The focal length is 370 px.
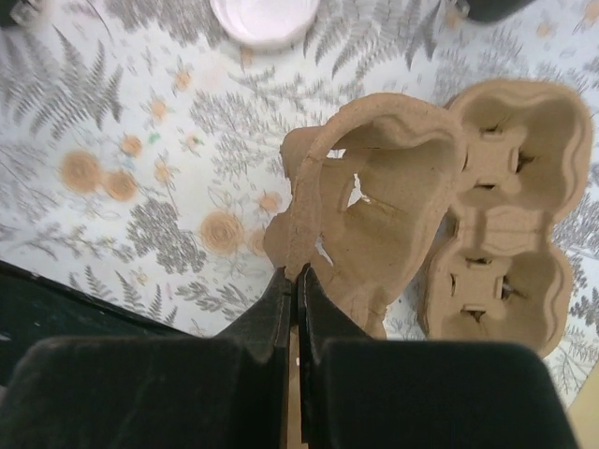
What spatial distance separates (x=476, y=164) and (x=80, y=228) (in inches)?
14.44

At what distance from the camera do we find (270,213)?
344 mm

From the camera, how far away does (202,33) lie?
323 millimetres

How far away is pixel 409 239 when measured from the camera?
0.559 feet

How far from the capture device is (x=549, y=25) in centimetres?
30.8

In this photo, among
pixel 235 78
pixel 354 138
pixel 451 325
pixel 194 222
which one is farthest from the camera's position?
pixel 194 222

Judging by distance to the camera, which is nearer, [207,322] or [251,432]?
[251,432]

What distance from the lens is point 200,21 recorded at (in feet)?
1.05

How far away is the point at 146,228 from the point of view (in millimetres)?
352

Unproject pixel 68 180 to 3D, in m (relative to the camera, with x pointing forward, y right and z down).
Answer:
(0.348, -0.221, -0.046)

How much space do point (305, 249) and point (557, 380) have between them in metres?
0.36

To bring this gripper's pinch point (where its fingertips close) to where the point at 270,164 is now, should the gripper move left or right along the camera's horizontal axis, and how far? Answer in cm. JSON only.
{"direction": "left", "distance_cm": 2.6}

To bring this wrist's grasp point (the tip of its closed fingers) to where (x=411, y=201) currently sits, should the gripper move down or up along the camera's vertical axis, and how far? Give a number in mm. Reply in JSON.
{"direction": "up", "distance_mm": 32}

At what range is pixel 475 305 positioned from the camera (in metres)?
0.32

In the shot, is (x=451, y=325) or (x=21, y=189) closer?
(x=451, y=325)

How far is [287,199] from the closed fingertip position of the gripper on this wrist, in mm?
197

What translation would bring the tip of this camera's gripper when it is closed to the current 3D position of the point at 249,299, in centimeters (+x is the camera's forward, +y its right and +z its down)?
(20.8, -4.7, 5.0)

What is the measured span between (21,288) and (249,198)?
25.5cm

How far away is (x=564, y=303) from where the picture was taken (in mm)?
274

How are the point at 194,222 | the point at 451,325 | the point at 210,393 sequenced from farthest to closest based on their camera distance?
1. the point at 194,222
2. the point at 451,325
3. the point at 210,393

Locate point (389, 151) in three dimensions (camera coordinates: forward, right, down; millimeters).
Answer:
(169, 41, -36)

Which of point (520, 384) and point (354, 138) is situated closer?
point (520, 384)

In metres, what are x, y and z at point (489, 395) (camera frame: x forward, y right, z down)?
(0.031, 0.016, 0.014)

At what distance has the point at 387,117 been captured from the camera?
4.84 inches

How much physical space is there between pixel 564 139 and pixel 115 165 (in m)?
0.37

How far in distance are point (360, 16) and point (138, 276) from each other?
0.32m

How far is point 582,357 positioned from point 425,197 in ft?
1.03
